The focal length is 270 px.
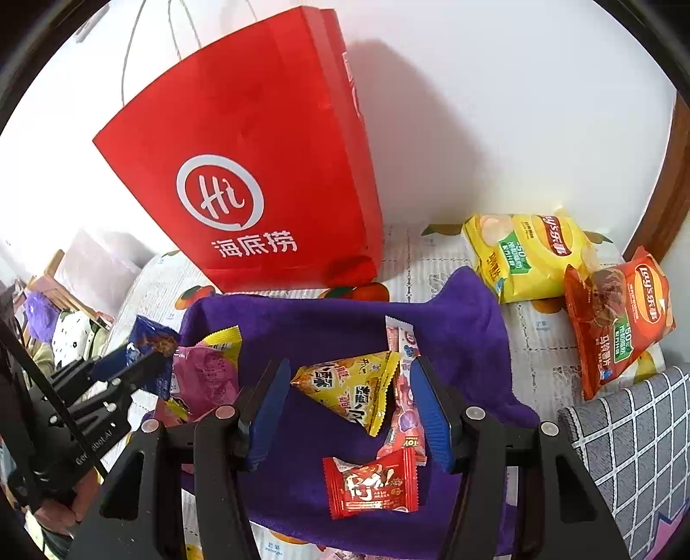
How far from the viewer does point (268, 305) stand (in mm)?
267

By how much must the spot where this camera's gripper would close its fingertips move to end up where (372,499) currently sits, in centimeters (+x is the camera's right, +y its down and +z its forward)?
(1.5, 11.2, 1.9)

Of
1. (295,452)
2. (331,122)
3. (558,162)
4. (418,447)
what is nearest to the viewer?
(331,122)

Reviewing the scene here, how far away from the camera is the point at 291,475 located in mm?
185

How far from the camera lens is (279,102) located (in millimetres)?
125

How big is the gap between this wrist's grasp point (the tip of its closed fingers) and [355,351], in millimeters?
117

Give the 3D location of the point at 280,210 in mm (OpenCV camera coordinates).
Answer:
(-57, -67, 202)

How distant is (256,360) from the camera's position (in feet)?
0.860

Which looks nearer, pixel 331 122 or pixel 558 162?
pixel 331 122

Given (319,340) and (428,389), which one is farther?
(319,340)

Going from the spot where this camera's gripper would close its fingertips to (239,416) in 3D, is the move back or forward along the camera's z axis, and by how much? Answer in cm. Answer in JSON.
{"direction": "back", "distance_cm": 5.8}

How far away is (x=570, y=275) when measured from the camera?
0.196 meters

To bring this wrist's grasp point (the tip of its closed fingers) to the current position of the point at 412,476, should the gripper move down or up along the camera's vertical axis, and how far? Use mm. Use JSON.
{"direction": "down", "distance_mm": 99}

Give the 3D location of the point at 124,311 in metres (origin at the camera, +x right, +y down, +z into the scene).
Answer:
(-0.439, 0.035, 0.376)

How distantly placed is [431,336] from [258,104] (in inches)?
8.85

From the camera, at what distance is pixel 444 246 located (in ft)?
1.033

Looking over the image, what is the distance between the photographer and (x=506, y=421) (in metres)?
0.151

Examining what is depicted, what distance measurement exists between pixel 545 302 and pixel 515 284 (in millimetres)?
67

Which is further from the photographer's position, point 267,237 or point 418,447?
point 267,237

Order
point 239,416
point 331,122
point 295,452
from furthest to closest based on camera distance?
point 295,452 > point 331,122 > point 239,416

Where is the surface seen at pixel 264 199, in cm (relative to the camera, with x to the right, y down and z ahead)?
(-6.8, -7.5, 19.3)

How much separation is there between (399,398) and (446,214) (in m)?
0.247

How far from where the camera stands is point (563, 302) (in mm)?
232

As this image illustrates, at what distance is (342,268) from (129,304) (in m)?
0.440

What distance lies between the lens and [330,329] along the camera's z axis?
0.256 meters

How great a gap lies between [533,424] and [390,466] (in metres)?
0.109
